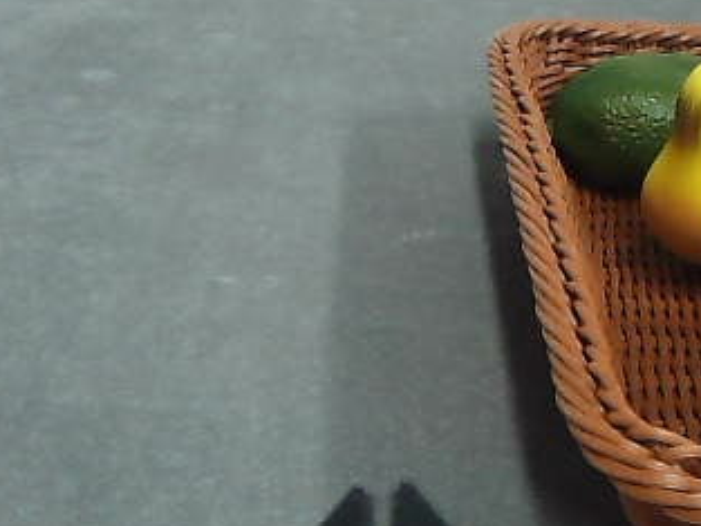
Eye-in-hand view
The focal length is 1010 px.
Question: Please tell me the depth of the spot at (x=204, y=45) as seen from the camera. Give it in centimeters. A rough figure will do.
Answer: 58 cm

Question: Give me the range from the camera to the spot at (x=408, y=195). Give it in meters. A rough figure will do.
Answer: 0.43 m

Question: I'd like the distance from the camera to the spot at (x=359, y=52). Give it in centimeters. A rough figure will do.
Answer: 58 cm

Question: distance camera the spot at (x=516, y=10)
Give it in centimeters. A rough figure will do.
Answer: 65 cm

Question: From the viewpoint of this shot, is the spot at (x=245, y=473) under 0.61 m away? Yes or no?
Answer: yes

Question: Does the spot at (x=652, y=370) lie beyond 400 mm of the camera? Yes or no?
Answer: no

